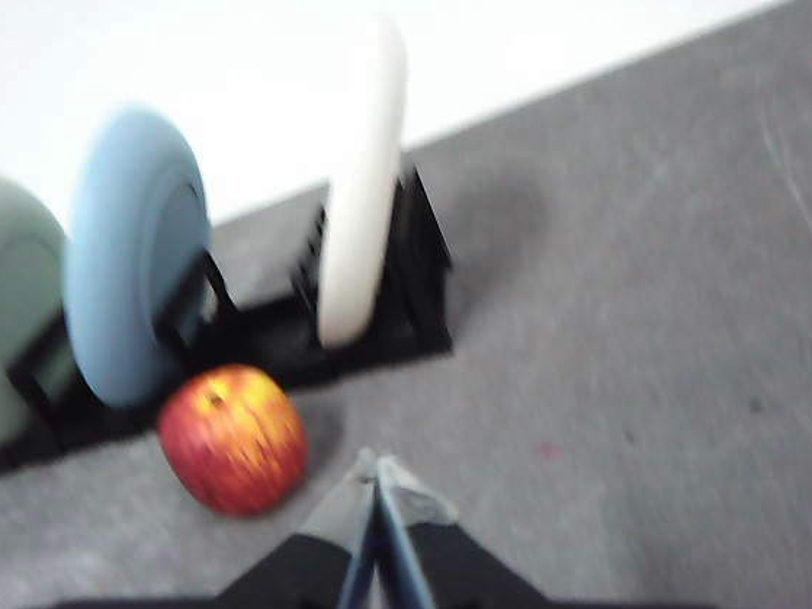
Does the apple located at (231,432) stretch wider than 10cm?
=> No.
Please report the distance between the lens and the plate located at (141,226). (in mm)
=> 374mm.
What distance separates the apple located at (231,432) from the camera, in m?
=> 0.325m.
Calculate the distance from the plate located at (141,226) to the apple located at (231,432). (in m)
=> 0.137m.
